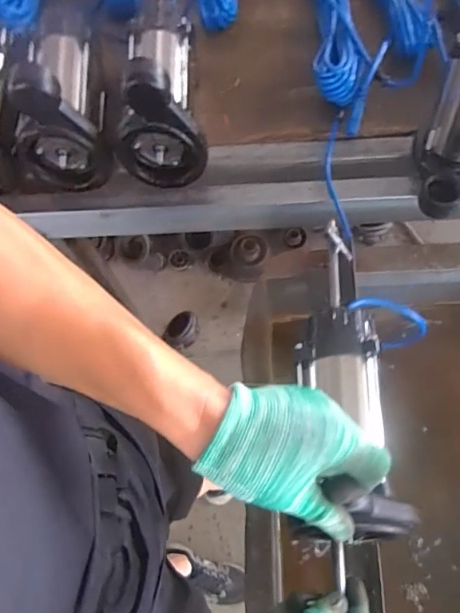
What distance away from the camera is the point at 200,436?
0.956 ft

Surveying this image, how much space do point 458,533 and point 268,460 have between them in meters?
0.527

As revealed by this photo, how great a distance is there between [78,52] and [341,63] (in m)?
0.366

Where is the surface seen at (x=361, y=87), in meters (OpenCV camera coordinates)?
(0.196, -0.283, 0.768)

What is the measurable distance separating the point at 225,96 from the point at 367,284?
373 millimetres

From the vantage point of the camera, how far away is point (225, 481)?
287mm

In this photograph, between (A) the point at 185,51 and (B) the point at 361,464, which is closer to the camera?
(B) the point at 361,464

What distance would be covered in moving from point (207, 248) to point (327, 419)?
4.426 feet

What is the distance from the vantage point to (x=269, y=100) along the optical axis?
2.744 ft

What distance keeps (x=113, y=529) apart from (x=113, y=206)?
1.684 feet

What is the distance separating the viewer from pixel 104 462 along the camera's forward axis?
0.414 meters

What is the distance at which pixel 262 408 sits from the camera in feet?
0.979

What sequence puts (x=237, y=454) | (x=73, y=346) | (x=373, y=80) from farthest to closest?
(x=373, y=80) > (x=73, y=346) > (x=237, y=454)

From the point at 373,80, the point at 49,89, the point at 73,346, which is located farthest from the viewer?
the point at 373,80

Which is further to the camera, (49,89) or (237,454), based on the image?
(49,89)

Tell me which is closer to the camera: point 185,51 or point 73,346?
point 73,346

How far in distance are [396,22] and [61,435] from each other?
0.795 metres

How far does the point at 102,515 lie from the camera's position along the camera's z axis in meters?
0.366

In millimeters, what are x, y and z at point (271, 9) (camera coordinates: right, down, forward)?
(80, -442, 929)

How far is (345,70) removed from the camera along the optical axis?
0.766m

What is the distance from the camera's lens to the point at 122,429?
54.8cm

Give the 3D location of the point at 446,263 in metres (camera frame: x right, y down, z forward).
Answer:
(0.301, -0.042, 0.657)

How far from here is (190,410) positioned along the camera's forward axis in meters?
0.290
